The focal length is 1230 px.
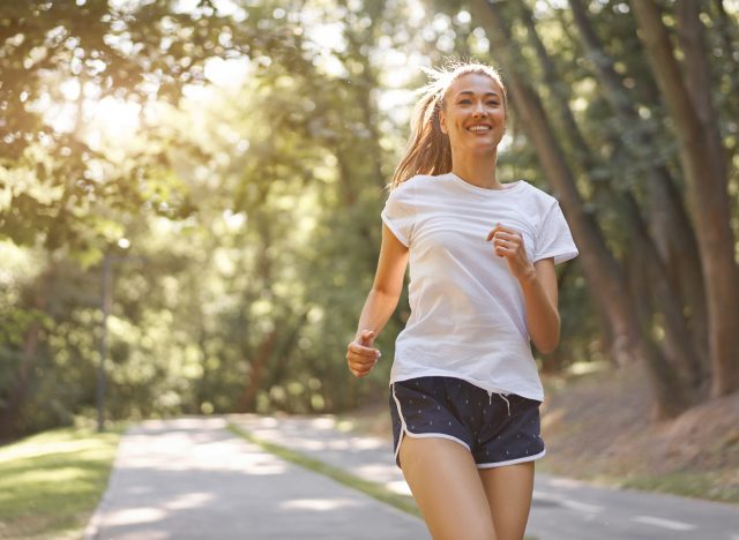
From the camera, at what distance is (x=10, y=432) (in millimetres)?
43250

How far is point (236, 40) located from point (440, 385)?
582 cm

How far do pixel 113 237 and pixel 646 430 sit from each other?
1135 centimetres

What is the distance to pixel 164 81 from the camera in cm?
863

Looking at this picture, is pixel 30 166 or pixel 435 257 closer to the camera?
pixel 435 257

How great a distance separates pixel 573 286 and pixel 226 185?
1136 cm

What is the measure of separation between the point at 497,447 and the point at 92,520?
352 inches

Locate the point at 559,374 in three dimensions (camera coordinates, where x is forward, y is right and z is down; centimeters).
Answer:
(3294, 509, 280)

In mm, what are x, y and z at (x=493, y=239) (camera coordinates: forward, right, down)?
(3475, 351, -87)

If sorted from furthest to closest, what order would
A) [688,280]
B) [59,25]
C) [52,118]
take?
[688,280] → [52,118] → [59,25]

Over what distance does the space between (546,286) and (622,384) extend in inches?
831

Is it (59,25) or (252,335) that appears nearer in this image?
(59,25)

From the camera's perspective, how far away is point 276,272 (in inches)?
1932

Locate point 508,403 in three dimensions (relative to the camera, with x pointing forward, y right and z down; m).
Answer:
(3.62, 0.41, 0.39)

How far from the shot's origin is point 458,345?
3.61 meters

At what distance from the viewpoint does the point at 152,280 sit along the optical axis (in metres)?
47.8

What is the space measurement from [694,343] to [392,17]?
14.1 meters

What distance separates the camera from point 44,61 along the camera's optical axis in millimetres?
8469

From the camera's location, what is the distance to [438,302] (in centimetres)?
367

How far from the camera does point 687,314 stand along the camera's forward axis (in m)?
21.3

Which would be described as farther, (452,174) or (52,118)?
(52,118)

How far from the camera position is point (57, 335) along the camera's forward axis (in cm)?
4509

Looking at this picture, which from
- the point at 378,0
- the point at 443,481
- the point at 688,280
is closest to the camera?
the point at 443,481
